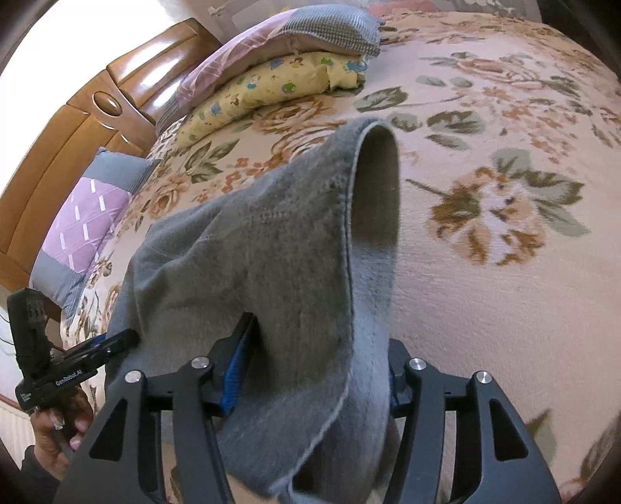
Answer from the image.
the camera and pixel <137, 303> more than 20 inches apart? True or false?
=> false
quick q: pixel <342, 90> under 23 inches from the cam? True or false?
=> true
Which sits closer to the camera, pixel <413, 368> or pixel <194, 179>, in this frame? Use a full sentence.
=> Checking pixel <413, 368> against pixel <194, 179>, the one with less depth is pixel <413, 368>.
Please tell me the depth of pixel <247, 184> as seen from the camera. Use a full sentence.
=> Pixel <247, 184> sits 11.9 inches from the camera.
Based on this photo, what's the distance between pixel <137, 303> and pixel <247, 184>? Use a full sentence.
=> Between pixel <137, 303> and pixel <247, 184>, the distance is 8.0 inches.
